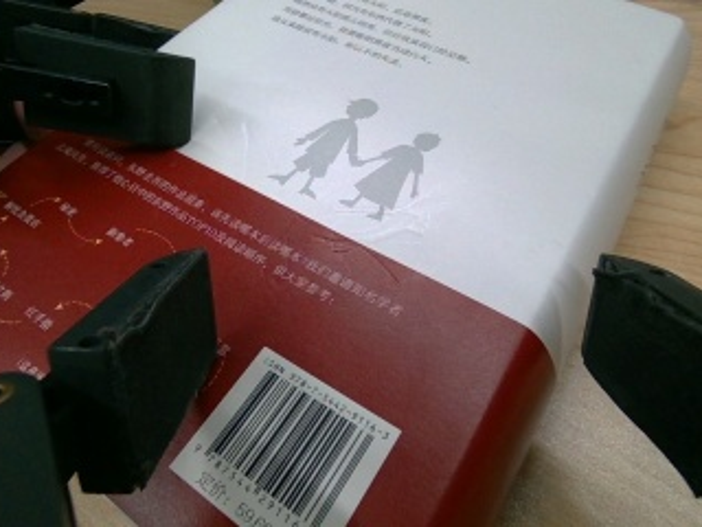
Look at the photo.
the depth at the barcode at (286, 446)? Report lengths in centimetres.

About 9.4 cm from the camera.

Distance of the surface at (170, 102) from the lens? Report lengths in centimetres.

About 12.8 cm from the camera.

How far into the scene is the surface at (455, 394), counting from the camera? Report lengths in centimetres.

I'd say 8.8 cm.

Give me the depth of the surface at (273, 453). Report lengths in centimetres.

It's 9.4 cm away.

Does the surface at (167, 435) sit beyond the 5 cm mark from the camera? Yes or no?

yes

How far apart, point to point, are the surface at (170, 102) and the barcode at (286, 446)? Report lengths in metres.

It comes to 0.094 m.

